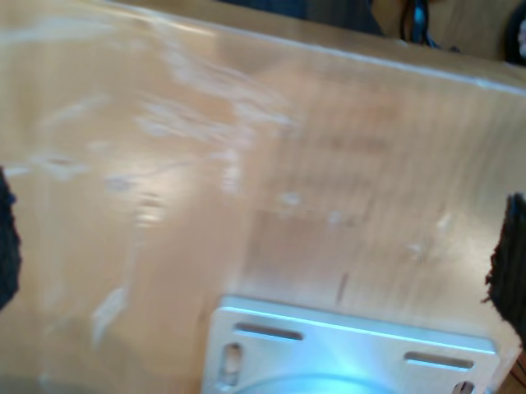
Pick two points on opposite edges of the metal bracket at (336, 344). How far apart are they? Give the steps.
True span ~ 12.9 cm
Edge pixels: (208, 344), (495, 344)
Apparent span = 495 - 208 = 287 px
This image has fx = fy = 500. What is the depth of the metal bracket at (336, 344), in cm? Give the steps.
Distance from the camera = focal length * true span / apparent span = 500 * 12.9 / 287 = 22.5 cm
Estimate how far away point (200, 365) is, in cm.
24.3
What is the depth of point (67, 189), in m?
0.203
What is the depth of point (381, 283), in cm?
21.6
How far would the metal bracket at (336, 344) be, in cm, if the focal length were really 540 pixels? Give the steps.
Distance from the camera = focal length * true span / apparent span = 540 * 12.9 / 287 = 24.3 cm
